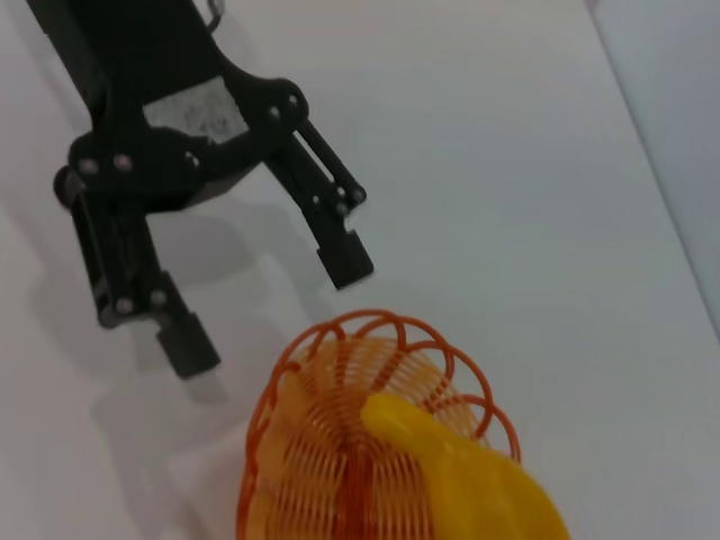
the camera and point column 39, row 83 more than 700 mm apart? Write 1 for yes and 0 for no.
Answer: 0
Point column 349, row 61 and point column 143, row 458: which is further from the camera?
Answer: point column 349, row 61
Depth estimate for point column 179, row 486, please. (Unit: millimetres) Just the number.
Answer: 263
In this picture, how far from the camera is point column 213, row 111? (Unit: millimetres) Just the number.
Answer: 192
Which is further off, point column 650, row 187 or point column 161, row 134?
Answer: point column 650, row 187
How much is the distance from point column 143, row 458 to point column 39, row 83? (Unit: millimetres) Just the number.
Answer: 187
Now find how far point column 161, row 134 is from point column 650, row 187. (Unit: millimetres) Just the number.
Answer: 406
